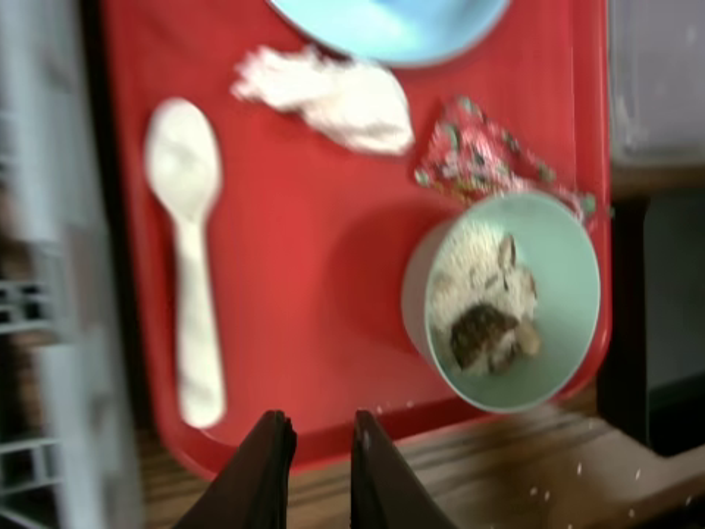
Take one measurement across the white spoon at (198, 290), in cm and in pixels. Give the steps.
True size ≈ 15.8 cm
Edge pixels: (175, 98), (215, 422)
Size in the image = sqrt((215 - 175)^2 + (422 - 98)^2) = 326 px
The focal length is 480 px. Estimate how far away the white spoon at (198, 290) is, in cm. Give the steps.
Distance = focal length * true size / size in the image = 480 * 15.8 / 326 = 23.3 cm
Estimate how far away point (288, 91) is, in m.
0.231
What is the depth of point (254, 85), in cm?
23.2
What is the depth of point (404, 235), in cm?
28.0
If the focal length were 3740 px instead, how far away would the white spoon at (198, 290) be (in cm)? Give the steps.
Distance = focal length * true size / size in the image = 3740 * 15.8 / 326 = 181.3 cm
